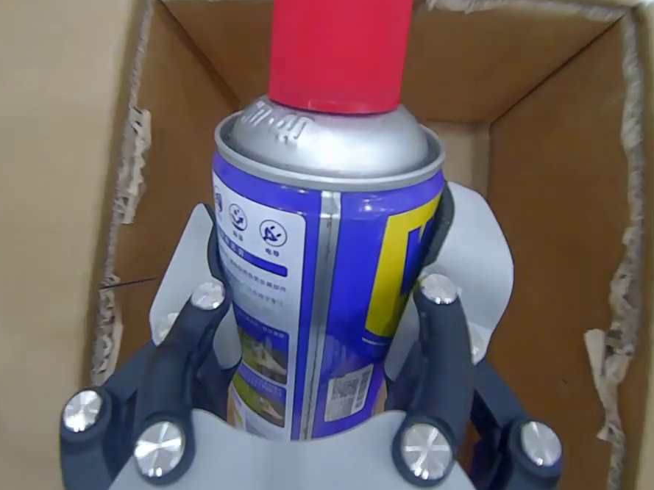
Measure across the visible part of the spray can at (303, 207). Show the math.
Real size ≈ 6.6 cm
Edges: (216, 214), (451, 196)
Apparent size = √((451 − 216)² + (214 − 196)²) = 236 px
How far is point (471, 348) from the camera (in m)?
0.073
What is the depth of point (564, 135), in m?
0.182
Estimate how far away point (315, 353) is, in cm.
9.8
